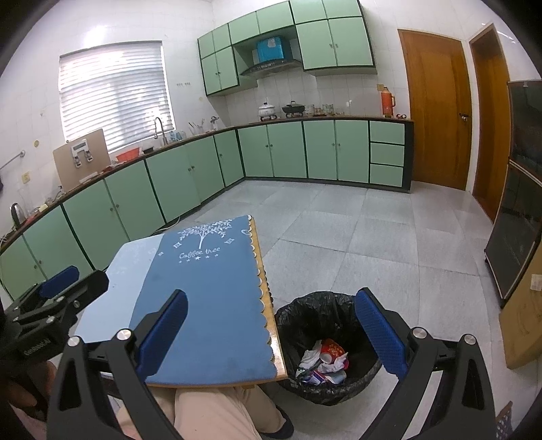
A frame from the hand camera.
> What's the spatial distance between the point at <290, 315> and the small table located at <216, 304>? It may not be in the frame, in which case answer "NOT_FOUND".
about 0.9 feet
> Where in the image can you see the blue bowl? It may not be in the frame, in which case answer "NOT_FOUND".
NOT_FOUND
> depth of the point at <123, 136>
about 5.6 feet
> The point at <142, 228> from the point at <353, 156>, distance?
about 7.3 feet
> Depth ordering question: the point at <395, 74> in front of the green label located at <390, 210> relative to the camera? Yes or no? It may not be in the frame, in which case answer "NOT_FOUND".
NOT_FOUND
